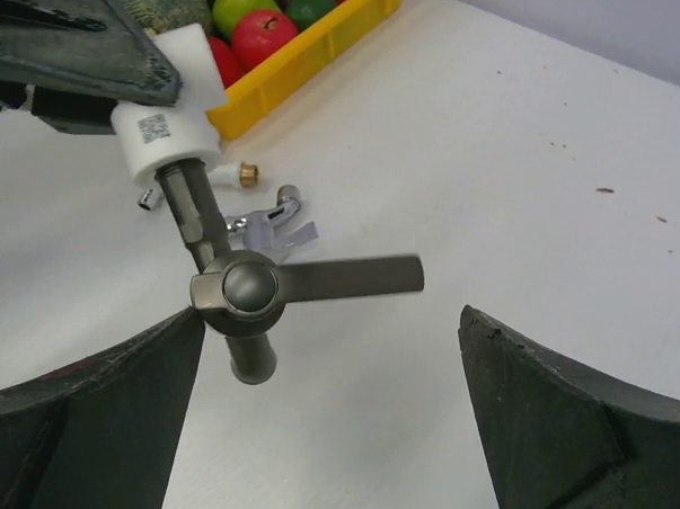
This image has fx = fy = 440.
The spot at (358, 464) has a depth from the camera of 290 mm.
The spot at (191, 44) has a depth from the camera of 178 mm.
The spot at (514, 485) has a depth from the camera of 104 mm.
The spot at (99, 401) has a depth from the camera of 85 mm.
